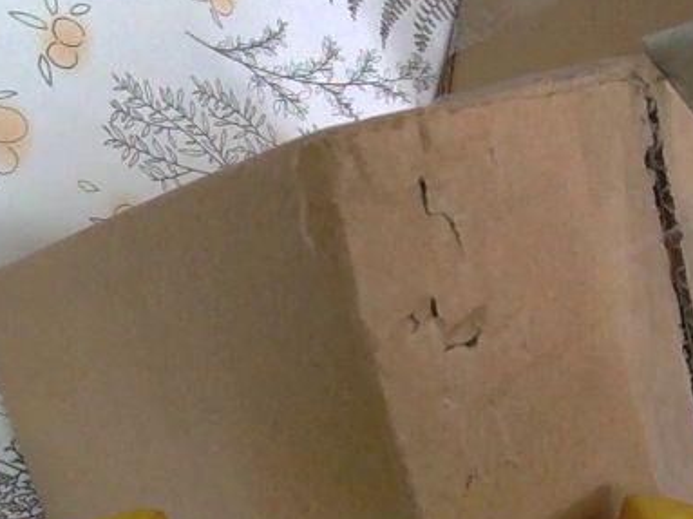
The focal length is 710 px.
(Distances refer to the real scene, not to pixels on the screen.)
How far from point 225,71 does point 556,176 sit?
19.0 cm

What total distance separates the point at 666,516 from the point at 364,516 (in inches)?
1.41

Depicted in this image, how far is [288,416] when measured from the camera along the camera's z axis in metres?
0.08

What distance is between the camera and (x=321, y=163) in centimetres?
6.9

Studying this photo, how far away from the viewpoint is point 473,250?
0.08 meters

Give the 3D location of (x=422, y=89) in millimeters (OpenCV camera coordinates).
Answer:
(34, -77, 320)

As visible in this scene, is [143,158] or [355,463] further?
[143,158]

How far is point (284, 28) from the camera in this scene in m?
0.28

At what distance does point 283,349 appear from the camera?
0.262 feet

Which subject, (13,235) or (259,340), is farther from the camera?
(13,235)

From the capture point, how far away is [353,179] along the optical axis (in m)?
0.07

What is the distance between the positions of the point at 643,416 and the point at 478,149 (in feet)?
0.15

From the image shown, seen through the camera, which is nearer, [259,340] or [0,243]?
[259,340]

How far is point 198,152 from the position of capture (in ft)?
0.80

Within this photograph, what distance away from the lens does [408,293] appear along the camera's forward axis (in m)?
0.07

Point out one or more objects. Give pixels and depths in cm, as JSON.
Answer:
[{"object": "box", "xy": [332, 353], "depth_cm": 7.4}]

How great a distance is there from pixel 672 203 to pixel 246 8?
198 mm

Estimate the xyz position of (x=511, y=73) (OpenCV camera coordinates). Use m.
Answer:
(0.067, -0.076, 0.288)
